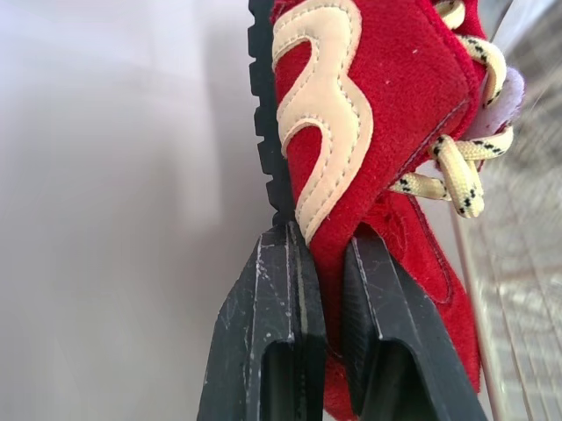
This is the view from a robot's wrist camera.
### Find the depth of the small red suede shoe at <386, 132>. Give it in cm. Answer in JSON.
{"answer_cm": 7.3}

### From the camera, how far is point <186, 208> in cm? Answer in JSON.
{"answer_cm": 12.6}

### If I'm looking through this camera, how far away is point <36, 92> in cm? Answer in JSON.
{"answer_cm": 11.2}

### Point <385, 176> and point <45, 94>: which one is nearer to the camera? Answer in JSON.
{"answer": "point <385, 176>"}

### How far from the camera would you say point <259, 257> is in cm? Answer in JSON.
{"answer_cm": 7.0}

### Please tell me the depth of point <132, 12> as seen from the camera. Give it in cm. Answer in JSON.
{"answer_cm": 14.3}

